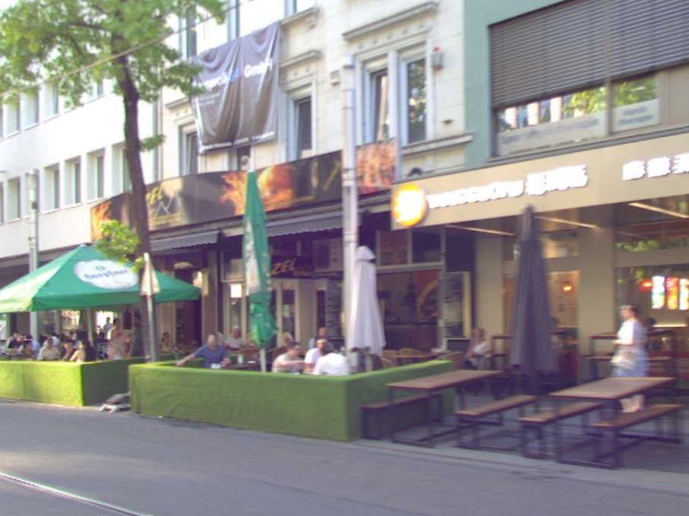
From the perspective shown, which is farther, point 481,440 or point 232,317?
point 232,317

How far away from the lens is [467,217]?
1213cm

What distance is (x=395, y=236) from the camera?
53.4 ft

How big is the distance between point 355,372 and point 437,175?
3561 millimetres

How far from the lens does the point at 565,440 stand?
881 cm

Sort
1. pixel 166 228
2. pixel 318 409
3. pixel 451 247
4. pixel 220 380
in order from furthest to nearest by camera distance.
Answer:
pixel 166 228 > pixel 451 247 > pixel 220 380 > pixel 318 409

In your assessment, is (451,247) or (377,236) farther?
(377,236)

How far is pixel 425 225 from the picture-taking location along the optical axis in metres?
12.8

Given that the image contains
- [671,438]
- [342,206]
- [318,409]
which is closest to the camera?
[671,438]

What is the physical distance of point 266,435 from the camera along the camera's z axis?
1067 centimetres

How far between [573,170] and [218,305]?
12.4 m

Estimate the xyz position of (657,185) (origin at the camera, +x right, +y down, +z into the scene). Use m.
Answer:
(4.13, -0.93, 10.02)

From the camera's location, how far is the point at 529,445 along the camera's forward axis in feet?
28.7

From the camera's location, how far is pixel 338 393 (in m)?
9.86

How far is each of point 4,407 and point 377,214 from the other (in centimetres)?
860

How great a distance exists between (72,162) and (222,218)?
1238 cm

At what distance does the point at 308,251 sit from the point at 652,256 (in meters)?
8.49

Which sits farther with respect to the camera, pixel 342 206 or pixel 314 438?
pixel 342 206

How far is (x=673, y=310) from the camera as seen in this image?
19317 millimetres

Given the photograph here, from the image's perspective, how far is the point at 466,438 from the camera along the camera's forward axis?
9.56m

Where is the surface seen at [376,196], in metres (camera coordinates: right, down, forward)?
(0.58, -1.07, 13.77)

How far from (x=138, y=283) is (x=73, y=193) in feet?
45.6

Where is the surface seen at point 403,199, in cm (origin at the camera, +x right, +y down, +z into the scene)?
(101, -96, 1306)
